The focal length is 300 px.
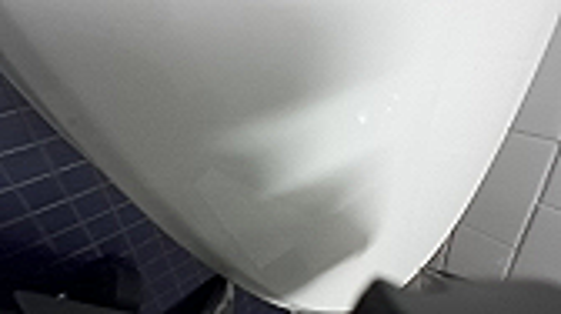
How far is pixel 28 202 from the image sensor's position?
448mm

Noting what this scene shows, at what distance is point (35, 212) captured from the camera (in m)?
0.458

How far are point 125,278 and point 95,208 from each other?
130 mm

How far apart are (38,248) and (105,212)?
10.7 cm

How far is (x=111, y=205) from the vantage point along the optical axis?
52.9 centimetres

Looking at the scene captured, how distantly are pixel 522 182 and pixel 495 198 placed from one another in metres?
0.039

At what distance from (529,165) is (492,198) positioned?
0.063 m

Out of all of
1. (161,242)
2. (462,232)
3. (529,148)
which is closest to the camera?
(529,148)

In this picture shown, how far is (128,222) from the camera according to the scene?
0.559 m

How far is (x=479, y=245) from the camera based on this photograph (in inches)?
16.69

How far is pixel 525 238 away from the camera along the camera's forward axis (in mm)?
372

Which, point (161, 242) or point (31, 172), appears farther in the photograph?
point (161, 242)

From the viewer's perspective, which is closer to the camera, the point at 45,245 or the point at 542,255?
the point at 542,255

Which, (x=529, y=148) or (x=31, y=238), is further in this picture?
(x=31, y=238)

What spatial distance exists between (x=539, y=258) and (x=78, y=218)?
0.672m

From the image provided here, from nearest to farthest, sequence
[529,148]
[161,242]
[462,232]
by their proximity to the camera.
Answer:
[529,148] < [462,232] < [161,242]

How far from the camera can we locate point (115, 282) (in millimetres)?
477

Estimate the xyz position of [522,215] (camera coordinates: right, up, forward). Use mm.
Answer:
(301, -61, 365)

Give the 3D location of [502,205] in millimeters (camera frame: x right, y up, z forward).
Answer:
(287, -51, 379)

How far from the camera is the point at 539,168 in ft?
1.095

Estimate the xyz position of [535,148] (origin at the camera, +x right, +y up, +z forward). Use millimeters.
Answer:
(287, 19, 329)

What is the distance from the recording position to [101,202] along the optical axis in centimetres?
51.6

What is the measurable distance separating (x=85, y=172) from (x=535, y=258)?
65.4 centimetres
